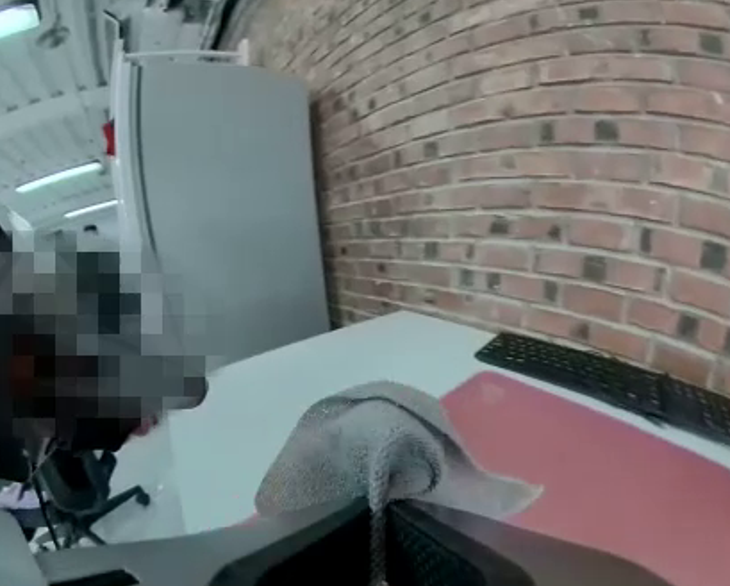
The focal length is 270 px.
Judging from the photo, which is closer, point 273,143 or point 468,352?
point 468,352

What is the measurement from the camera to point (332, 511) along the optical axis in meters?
0.076

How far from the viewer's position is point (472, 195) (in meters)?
0.555

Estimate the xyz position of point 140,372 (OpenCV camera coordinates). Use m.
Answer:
(-0.136, 0.039, 0.131)

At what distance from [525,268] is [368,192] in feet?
1.619

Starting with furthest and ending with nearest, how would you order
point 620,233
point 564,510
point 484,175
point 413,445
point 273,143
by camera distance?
point 273,143 > point 484,175 > point 620,233 > point 564,510 > point 413,445

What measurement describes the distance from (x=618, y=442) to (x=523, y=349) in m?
0.225

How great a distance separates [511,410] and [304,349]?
0.396 metres

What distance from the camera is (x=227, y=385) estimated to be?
16.06 inches

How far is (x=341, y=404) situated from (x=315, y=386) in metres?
0.288

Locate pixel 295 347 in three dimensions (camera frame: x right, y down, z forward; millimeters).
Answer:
(-147, 110, 548)

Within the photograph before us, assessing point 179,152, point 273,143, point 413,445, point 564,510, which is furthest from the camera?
point 273,143

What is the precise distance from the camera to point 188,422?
0.307 m

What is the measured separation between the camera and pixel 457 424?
0.895 feet

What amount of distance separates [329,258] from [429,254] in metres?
0.454

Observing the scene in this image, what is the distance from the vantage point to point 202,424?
304 mm

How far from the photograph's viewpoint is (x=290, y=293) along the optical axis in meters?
0.863

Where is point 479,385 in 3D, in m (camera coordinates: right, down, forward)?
(0.166, 0.128, 0.351)

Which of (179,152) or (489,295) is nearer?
(489,295)

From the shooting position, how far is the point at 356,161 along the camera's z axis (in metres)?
0.813

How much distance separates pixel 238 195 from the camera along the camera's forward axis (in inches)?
28.55

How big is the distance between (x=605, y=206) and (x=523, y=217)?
149mm

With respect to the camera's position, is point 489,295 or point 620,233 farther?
point 489,295
